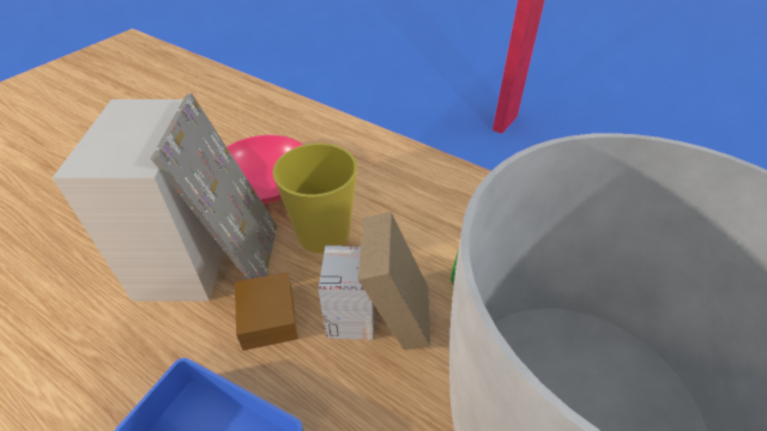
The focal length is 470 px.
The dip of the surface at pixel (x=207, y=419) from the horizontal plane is 0°.
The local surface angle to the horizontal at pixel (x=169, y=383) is 89°.
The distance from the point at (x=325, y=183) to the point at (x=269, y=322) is 0.162 m.
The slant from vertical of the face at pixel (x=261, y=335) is 1°.
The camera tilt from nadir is 45°.
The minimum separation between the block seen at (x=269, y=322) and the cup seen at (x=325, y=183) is 0.045 m.
